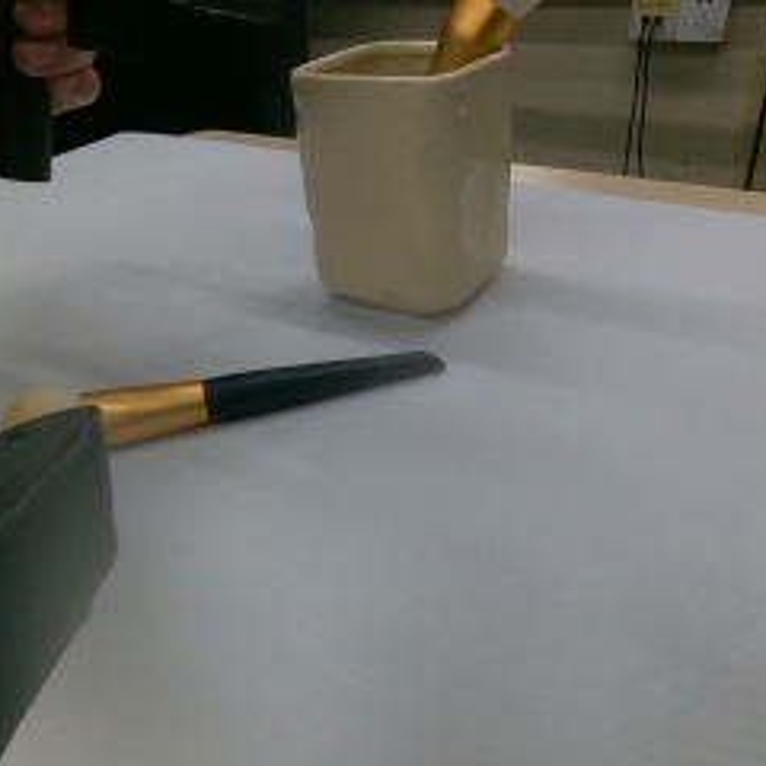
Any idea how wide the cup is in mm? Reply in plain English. Roughly 95 mm.
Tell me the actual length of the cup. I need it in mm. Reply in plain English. 134 mm end to end.
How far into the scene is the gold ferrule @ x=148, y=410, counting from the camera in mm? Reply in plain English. Around 263 mm.
